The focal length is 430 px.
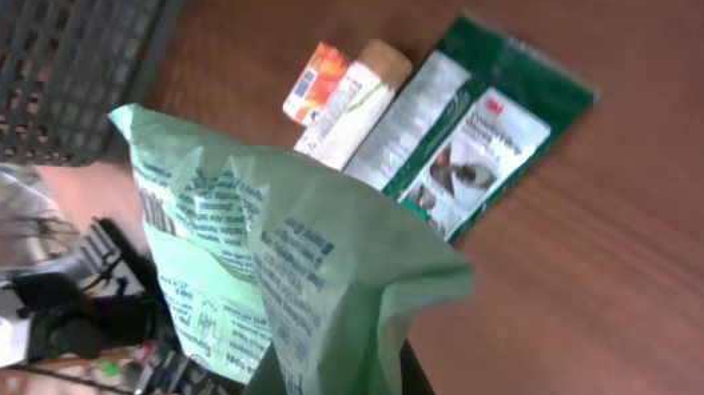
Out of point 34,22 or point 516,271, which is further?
point 34,22

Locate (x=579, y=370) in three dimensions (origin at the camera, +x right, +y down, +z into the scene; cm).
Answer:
(16.1, 12.3, 31.4)

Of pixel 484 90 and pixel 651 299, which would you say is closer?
pixel 651 299

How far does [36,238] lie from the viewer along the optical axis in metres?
2.309

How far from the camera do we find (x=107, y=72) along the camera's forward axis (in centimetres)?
56.4

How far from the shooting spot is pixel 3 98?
47.6 cm

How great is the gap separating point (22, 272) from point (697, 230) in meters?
0.600

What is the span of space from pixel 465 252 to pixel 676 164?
0.157m

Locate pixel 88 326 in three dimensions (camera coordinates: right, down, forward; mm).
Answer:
(-277, 136, 443)

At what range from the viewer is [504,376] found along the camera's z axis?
1.108ft

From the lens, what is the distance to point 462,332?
35.7 cm

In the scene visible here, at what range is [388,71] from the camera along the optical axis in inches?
14.95

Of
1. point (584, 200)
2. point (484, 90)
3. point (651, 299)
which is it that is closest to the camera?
point (651, 299)

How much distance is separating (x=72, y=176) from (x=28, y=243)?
2.053 metres

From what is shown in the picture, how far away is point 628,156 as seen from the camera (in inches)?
12.41

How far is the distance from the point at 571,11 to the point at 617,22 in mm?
35

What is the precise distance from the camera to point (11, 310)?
0.394 meters

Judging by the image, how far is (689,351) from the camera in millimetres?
285

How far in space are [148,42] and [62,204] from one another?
0.344 metres

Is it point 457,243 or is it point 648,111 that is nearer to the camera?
point 648,111

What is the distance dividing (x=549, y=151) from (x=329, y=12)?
0.915ft

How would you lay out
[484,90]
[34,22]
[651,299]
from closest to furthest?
[651,299] < [484,90] < [34,22]

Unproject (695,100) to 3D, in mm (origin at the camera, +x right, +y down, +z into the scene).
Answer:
(232, -66, 300)
